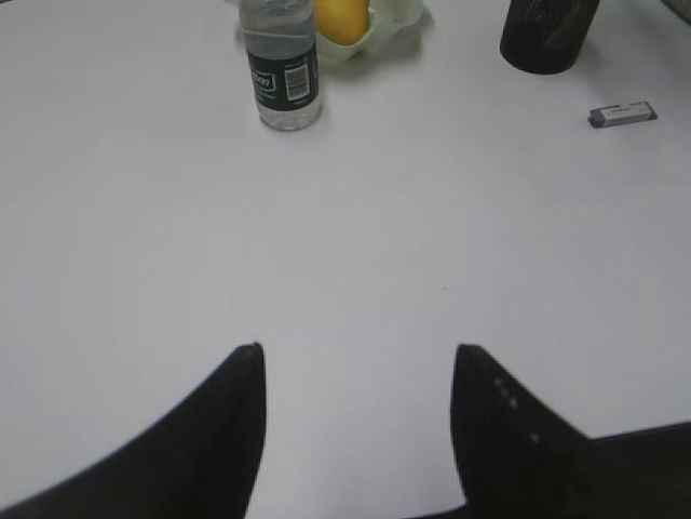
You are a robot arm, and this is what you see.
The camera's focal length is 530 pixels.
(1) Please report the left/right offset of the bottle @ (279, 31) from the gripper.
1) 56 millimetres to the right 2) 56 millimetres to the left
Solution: 2
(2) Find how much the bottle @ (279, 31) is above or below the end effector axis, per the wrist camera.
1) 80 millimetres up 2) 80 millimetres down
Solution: 1
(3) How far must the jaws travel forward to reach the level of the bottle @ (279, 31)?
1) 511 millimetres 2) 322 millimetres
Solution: 2
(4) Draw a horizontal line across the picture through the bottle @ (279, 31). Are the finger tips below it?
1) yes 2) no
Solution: 1
